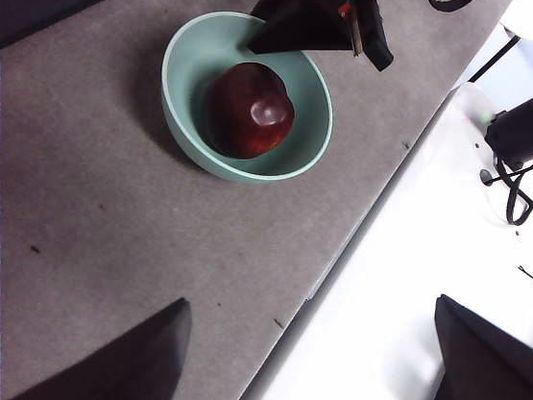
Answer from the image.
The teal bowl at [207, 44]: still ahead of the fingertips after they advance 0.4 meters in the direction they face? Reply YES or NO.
NO
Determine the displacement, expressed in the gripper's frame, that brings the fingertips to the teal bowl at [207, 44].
Move the gripper 75 millimeters to the left, 68 millimeters up and 219 millimeters forward.
